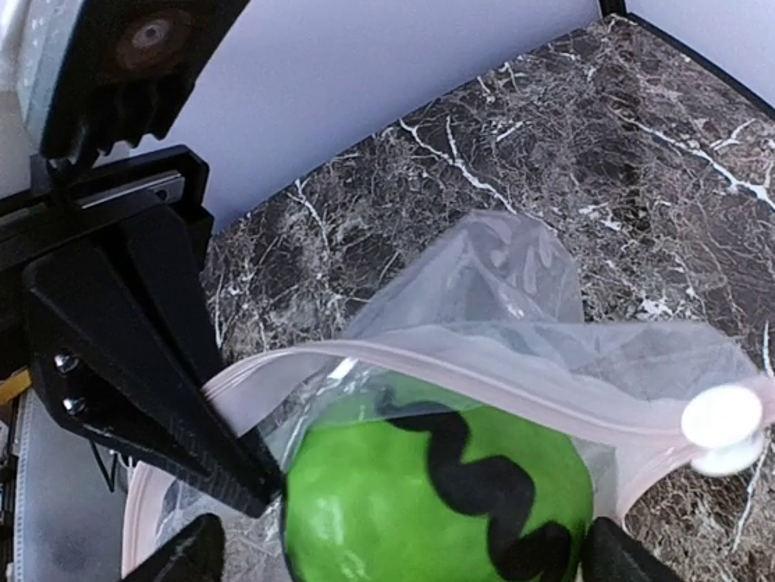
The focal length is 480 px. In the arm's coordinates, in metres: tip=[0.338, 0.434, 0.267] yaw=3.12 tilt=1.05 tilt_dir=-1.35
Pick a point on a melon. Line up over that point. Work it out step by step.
Melon: pixel (430, 528)
Where the gripper would land: (404, 548)
Gap right in the picture ≈ 0.010 m
Gap up in the picture ≈ 0.002 m
Picture right, in the arm's axes = (cos(yaw), sin(yaw)) = (cos(3.12), sin(3.12)) = (-1.000, 0.022)
Picture up, in the arm's axes = (-sin(yaw), cos(yaw)) = (-0.022, -1.000)
Move = gap right × picture right + gap up × picture up = 0.010 × (-1.000, 0.022) + 0.002 × (-0.022, -1.000) = (-0.010, -0.002) m
Goal = tip + move = (0.338, 0.434) + (-0.010, -0.002) = (0.328, 0.432) m
Length of the move = √((-0.010)² + (-0.002)²) = 0.010 m
Lined up before moving (within 0.02 m)? 0.010 < 0.02, so yes
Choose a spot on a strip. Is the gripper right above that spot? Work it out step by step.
Strip: pixel (528, 382)
Where the gripper would land: (404, 548)
Gap right in the picture ≈ 0.029 m
Gap up in the picture ≈ 0.033 m
Picture right, in the arm's axes = (cos(yaw), sin(yaw)) = (cos(3.12), sin(3.12)) = (-1.000, 0.022)
Picture up, in the arm's axes = (-sin(yaw), cos(yaw)) = (-0.022, -1.000)
Move = gap right × picture right + gap up × picture up = 0.029 × (-1.000, 0.022) + 0.033 × (-0.022, -1.000) = (-0.030, -0.032) m
Goal = tip + move = (0.338, 0.434) + (-0.030, -0.032) = (0.308, 0.402) m
Length of the move = √((-0.030)² + (-0.032)²) = 0.044 m
Lined up (within 0.02 m)? 0.044 ≥ 0.02, so no
